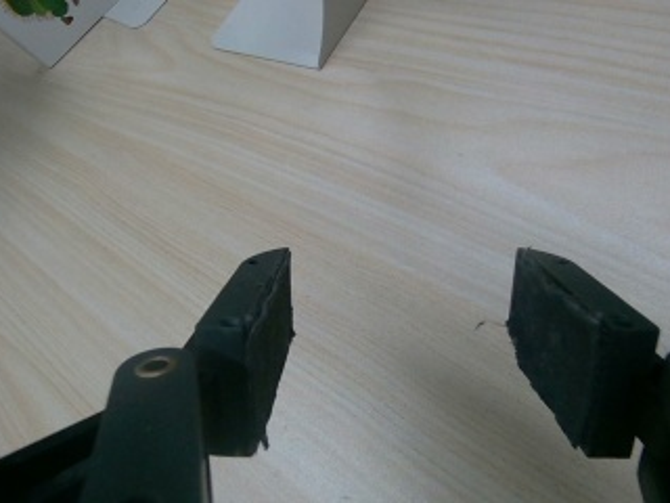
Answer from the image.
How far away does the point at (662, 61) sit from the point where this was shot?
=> 6.5 inches or so.
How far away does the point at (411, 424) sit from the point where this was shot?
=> 5.7 inches or so.
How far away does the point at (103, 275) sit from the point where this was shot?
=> 8.7 inches or so.
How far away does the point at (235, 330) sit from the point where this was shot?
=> 2.7 inches or so.
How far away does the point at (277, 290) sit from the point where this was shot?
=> 3.4 inches or so.
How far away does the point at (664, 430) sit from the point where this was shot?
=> 2.4 inches or so.
